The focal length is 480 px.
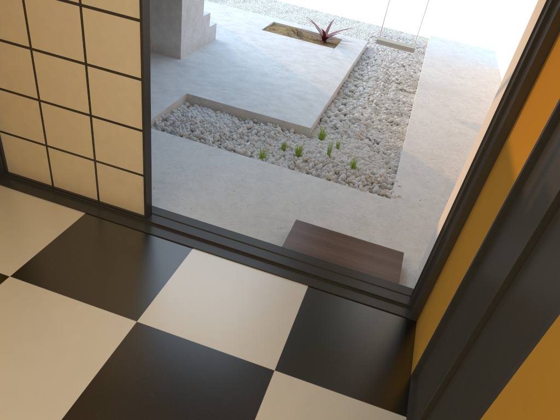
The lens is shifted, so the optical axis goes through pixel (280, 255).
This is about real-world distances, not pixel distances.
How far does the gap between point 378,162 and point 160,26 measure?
271cm

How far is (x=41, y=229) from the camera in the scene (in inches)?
101

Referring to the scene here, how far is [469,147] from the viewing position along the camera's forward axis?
4.65m

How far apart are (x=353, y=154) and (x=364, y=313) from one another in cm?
207

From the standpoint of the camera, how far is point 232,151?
12.7ft

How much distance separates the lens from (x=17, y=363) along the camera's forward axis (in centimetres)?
193

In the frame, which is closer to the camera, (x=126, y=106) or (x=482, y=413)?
(x=482, y=413)

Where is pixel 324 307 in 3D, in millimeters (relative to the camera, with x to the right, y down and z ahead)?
(227, 261, 2455)

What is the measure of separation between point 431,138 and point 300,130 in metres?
1.33

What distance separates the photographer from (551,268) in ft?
3.70

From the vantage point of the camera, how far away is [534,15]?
2047 millimetres

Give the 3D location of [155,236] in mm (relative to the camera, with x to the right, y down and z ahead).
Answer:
(-692, -106, 2672)

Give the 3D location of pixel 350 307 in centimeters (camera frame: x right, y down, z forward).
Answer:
(36, 26, 248)

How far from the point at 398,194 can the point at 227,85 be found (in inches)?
84.2

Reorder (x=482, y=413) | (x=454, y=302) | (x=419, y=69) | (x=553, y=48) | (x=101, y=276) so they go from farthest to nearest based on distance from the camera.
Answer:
(x=419, y=69), (x=101, y=276), (x=454, y=302), (x=553, y=48), (x=482, y=413)

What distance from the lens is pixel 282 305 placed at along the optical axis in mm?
2413

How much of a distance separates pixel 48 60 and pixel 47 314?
124 cm

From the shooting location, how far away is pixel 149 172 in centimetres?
260

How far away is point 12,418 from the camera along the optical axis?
1751 mm

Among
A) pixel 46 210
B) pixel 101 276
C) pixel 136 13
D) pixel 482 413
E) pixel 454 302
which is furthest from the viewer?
pixel 46 210

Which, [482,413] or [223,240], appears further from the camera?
[223,240]

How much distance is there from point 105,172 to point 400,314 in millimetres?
1762

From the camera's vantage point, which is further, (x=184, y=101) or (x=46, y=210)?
(x=184, y=101)
